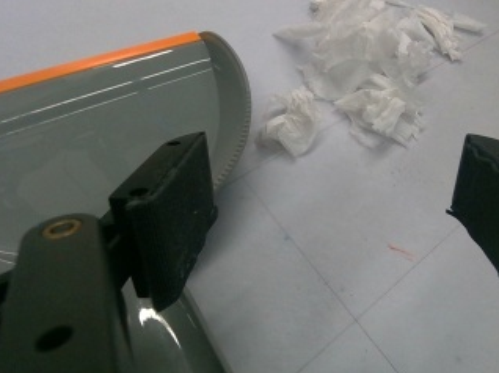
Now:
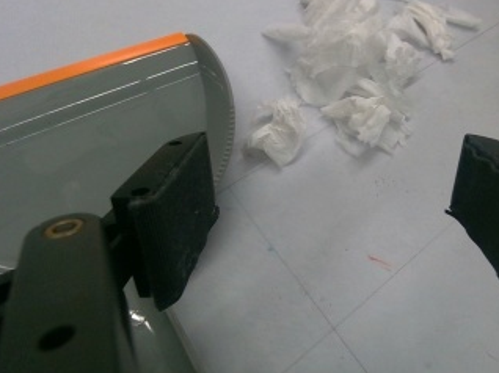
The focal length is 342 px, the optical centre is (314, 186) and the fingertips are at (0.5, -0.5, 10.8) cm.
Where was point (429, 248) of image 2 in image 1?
[450, 238]
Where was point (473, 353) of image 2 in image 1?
out of view
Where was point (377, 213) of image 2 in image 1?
[395, 203]
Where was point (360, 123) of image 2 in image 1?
[374, 114]
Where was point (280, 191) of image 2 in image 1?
[295, 181]
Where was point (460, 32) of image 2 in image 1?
[466, 36]
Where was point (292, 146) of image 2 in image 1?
[307, 136]
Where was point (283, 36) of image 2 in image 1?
[295, 34]
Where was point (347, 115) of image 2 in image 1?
[361, 107]
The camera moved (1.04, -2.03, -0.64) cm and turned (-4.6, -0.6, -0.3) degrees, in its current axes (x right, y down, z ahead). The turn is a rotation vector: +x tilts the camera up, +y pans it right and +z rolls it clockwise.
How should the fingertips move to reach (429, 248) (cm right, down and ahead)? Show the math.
In image 1: (450, 238)
Lens distortion: small
Corrected for the turn = (450, 238) rotated by (4.6, 0.6, 0.3) degrees = (453, 211)
Disparity in y = 211 − 248 = -37 px
Pixels from centre = 211 − 186 = 25 px
Depth = (focal length × move down − pixels from centre × move ahead) / disparity = (342 × (-2.03) − 25 × (-0.64)) / (-37) = (-694.26 − (-16)) / (-37) = -678.26 / (-37) = 18.3 cm
Right of the camera = (x − centre x) × depth / focal length = (429 − 314) × 18.3 / 342 = 6.2 cm
Down from the camera = (y − centre y) × depth / focal length = (248 − 186) × 18.3 / 342 = 3.3 cm
From the fingertips = (right, down, depth) − fingertips = (6.2, 3.3, 18.3) − (0.5, -0.5, 10.8) = (5.7, 3.8, 7.5) cm
Would the fingertips close on that exact spot? no
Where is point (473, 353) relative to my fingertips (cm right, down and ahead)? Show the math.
In image 1: out of view, so can't triangulate
Depth by eye ≈ 16.2 cm
Right of the camera = (x − centre x) × depth / focal length = (473 − 314) × 16.2 / 342 = 7.5 cm
Down from the camera = (y − centre y) × depth / focal length = (353 − 186) × 16.2 / 342 = 7.9 cm
From the fingertips = (right, down, depth) − fingertips = (7.5, 7.9, 16.2) − (0.5, -0.5, 10.8) = (7.0, 8.4, 5.4) cm
Would the fingertips close on that exact spot? no
